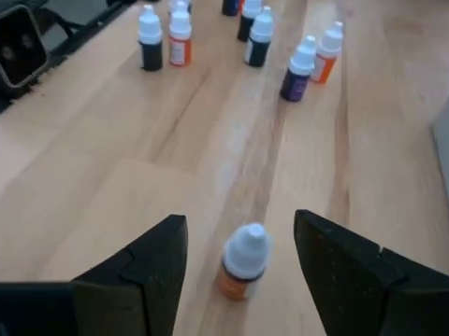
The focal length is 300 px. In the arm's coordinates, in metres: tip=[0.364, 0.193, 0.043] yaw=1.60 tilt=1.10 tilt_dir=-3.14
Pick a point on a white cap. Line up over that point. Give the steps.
White cap: at (247, 246)
Going straight down, the gripper lands at: (239, 231)
Offset right in the image ≈ 0.003 m
Offset up in the image ≈ -0.005 m
Image right, in the arm's axes = (cos(yaw), sin(yaw)) = (cos(1.60), sin(1.60)) = (-0.029, 1.000)
Image up, in the arm's axes = (-sin(yaw), cos(yaw)) = (-1.000, -0.029)
Move = offset right * image right + offset up * image up = 0.003 * (-0.029, 1.000) + (-0.005) * (-1.000, -0.029) = (0.005, 0.003) m
Target = tip + move = (0.364, 0.193) + (0.005, 0.003) = (0.369, 0.196) m
Length of the move = sqrt(0.005^2 + 0.003^2) = 0.006 m
Lined up before the move (within 0.02 m)? 0.006 < 0.02, so yes
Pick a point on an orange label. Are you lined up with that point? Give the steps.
Orange label: at (179, 45)
Going straight down, the gripper lands at: (239, 231)
Offset right in the image ≈ -0.038 m
Offset up in the image ≈ 0.179 m
Image right, in the arm's axes = (cos(yaw), sin(yaw)) = (cos(1.60), sin(1.60)) = (-0.029, 1.000)
Image up, in the arm's axes = (-sin(yaw), cos(yaw)) = (-1.000, -0.029)
Move = offset right * image right + offset up * image up = -0.038 * (-0.029, 1.000) + 0.179 * (-1.000, -0.029) = (-0.178, -0.043) m
Target = tip + move = (0.364, 0.193) + (-0.178, -0.043) = (0.186, 0.150) m
Length of the move = sqrt((-0.178)^2 + (-0.043)^2) = 0.183 m
Lined up (within 0.02 m)? 0.183 >= 0.02, so no
